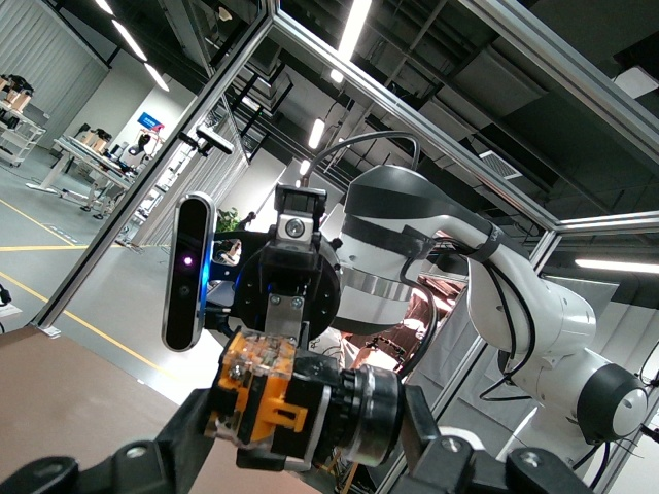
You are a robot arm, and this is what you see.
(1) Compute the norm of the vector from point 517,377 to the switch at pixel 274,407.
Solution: Roughly 0.536 m
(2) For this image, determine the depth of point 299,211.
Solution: Roughly 0.220 m
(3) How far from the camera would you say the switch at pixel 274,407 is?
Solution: Roughly 0.127 m
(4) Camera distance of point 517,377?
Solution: Roughly 0.564 m
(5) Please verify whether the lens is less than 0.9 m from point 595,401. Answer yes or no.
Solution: Yes
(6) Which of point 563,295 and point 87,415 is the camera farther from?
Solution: Point 87,415
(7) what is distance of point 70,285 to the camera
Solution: Roughly 1.097 m
